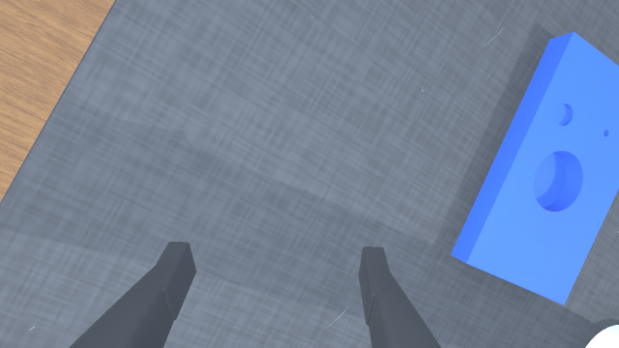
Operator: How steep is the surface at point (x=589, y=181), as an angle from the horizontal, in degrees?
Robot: 0
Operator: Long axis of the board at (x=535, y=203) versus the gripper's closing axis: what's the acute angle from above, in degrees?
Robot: 67
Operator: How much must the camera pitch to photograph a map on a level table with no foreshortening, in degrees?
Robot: 14
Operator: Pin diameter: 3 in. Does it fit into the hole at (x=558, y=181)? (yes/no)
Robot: No
